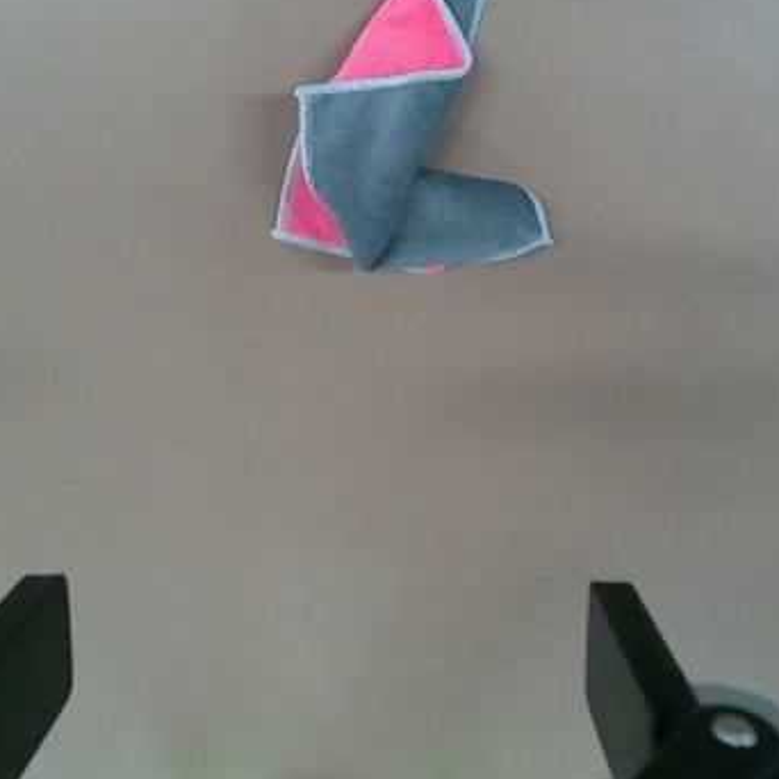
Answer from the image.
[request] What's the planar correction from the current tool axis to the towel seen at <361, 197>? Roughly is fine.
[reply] 1cm left, 7cm up
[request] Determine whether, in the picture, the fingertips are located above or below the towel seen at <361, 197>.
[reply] below
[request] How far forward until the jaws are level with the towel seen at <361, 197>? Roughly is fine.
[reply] 35cm
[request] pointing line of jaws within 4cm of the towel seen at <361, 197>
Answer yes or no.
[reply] no
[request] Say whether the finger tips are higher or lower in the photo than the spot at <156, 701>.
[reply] higher
